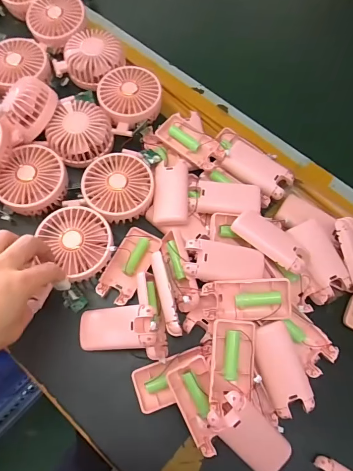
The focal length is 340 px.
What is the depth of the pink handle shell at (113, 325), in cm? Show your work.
Endpoints: (79, 331), (156, 328)
True span: about 8.4 cm
Span in pixels = sqrt((156 - 79)^2 + (331 - 328)^2) = 77 px
Distance = focal length * true span / span in pixels = 340 * 8.4 / 77 = 37.1 cm
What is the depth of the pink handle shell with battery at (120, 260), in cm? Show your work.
Endpoints: (154, 235), (115, 304)
True span: about 9.9 cm
Span in pixels = sqrt((154 - 115)^2 + (304 - 235)^2) = 79 px
Distance = focal length * true span / span in pixels = 340 * 9.9 / 79 = 42.6 cm
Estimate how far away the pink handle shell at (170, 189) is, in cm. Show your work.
Endpoints: (179, 159), (179, 224)
True span: about 8.3 cm
Span in pixels = 224 - 159 = 65 px
Distance = focal length * true span / span in pixels = 340 * 8.3 / 65 = 43.4 cm
